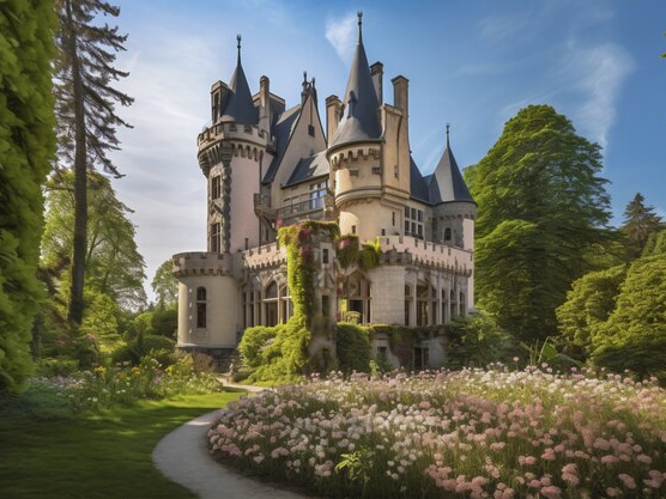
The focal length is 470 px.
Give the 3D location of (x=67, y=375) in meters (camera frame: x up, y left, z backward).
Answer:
(-5.39, 11.38, -19.92)

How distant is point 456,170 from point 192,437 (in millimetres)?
28973

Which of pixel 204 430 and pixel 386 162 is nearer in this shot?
pixel 204 430

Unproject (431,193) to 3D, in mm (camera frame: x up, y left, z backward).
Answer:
(4221, -7384, -35264)

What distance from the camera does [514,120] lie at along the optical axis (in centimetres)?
3711

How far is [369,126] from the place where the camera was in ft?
98.6

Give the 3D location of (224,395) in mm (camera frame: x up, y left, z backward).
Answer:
(-6380, 4742, -20418)

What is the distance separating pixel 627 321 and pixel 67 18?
32078 mm

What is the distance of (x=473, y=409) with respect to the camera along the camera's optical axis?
9.50 metres

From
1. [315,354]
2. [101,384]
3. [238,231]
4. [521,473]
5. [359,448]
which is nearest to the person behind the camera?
[521,473]

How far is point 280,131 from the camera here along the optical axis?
4089 cm

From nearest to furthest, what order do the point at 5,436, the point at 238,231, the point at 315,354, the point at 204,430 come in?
the point at 5,436 → the point at 204,430 → the point at 315,354 → the point at 238,231

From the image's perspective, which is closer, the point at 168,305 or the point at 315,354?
the point at 315,354

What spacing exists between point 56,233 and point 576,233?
43.6 meters

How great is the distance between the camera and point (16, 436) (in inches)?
420

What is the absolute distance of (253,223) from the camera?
36.6 m

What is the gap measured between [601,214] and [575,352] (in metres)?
11.3

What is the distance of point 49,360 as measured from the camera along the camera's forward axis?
792 inches

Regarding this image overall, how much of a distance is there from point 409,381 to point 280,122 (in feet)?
107

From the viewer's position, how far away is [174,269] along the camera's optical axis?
35722 mm

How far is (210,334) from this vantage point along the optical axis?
34.3m

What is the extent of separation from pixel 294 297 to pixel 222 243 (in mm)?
13456

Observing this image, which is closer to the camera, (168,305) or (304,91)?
(304,91)
